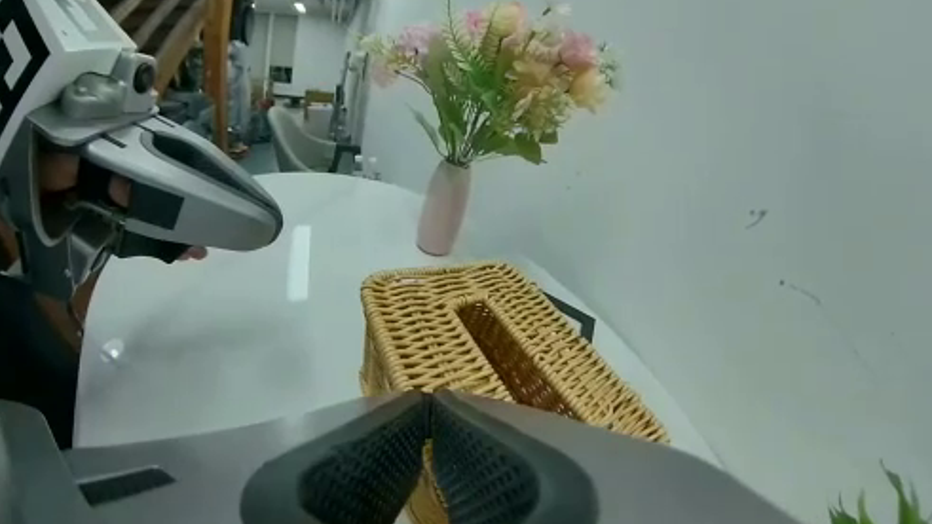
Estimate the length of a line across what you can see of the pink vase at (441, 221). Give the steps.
Real span: about 12.8 cm
Endpoints: (433, 255), (455, 166)
Span in pixels = sqrt((455 - 433)^2 + (255 - 166)^2) = 92 px
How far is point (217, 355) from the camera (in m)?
0.21
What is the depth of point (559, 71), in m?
0.22
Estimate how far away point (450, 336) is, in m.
0.16
